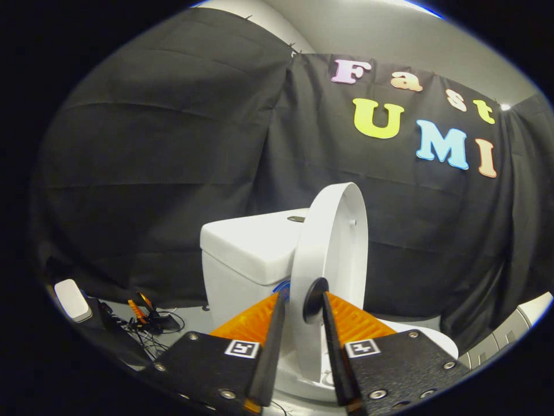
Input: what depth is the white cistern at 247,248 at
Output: 190 millimeters
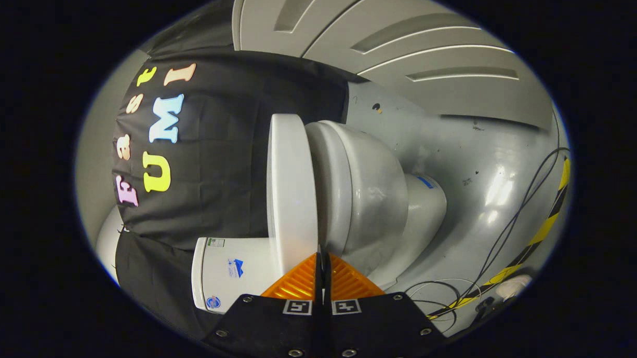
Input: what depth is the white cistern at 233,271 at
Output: 406 millimeters
